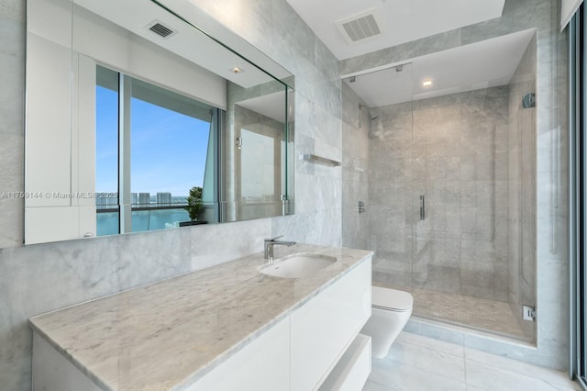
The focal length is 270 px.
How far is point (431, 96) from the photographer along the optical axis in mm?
2715

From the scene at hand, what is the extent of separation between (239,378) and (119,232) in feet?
2.09

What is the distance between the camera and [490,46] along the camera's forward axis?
7.02 ft

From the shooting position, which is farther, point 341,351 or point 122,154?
point 341,351

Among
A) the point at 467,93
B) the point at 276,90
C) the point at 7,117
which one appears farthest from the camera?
the point at 467,93

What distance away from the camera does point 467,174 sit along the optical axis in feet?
8.96

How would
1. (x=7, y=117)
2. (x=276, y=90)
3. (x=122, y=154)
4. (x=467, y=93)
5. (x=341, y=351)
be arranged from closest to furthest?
1. (x=7, y=117)
2. (x=122, y=154)
3. (x=341, y=351)
4. (x=276, y=90)
5. (x=467, y=93)

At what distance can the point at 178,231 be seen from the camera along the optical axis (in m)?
1.16

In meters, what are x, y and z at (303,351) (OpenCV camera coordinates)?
(0.03, 0.55, 0.94)

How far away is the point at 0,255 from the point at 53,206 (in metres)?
0.17

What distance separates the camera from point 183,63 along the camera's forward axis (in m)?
1.18

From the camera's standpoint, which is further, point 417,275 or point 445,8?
point 417,275

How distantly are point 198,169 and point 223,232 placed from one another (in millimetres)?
359

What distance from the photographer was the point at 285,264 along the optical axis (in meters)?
1.53

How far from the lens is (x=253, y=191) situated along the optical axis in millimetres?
1599

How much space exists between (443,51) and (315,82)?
1100 mm

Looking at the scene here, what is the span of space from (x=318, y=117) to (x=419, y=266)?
6.01 ft

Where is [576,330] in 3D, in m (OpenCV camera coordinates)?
(1.88, 0.90, 1.78)

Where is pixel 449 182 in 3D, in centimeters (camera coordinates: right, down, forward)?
(161, -14, 276)

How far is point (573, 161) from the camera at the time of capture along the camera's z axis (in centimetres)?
177

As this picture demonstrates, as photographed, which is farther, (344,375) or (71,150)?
(344,375)

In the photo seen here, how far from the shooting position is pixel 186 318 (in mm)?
761

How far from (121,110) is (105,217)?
371 mm
